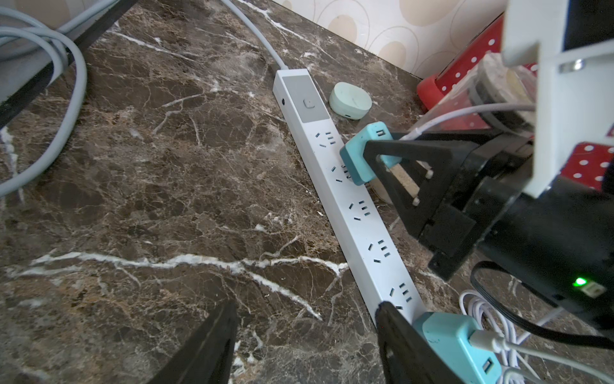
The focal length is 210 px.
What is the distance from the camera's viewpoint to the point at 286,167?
9.92 inches

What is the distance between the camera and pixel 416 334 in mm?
72

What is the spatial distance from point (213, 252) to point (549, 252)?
223 mm

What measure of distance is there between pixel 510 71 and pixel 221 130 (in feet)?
0.87

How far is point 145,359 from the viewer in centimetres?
15.6

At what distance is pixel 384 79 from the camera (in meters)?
0.38

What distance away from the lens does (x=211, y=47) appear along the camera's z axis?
0.933ft

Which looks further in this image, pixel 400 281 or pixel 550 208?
pixel 400 281

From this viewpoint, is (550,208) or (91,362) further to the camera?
(91,362)

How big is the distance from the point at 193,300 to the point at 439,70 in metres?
0.57

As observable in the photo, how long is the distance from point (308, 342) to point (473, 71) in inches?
9.75

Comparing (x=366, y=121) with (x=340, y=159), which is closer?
(x=340, y=159)

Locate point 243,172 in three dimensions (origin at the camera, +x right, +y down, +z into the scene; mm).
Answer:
(-65, -20, 233)

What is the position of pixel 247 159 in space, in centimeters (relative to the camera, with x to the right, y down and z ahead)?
(-6.3, -3.3, 24.0)

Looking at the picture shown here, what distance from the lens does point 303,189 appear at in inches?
9.77

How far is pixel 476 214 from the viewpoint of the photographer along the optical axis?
105mm

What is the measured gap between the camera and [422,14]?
1.263ft
